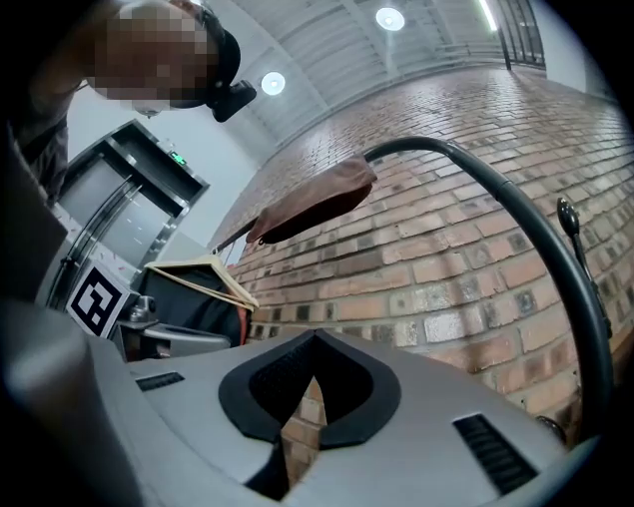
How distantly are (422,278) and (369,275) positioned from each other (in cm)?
12.3

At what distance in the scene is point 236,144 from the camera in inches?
111.60

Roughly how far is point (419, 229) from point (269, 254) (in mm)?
606

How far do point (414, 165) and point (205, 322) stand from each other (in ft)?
3.070

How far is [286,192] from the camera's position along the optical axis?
104.0 cm

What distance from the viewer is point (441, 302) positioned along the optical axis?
236 mm

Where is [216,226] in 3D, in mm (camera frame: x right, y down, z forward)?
(-1702, -461, 2256)

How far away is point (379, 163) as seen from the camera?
1.914 ft

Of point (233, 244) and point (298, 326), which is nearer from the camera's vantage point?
point (298, 326)

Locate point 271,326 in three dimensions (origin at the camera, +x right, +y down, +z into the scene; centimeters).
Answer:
(-14.9, 23.8, 45.2)

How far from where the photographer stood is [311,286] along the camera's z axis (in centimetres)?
44.9

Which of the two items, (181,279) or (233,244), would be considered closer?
(181,279)

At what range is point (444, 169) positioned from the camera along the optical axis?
370mm

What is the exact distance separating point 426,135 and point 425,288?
2.405 feet

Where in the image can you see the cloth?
[313,203]

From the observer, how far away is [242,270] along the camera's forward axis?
77.8cm

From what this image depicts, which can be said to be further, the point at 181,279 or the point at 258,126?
the point at 258,126

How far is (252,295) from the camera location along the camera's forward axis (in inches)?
23.64
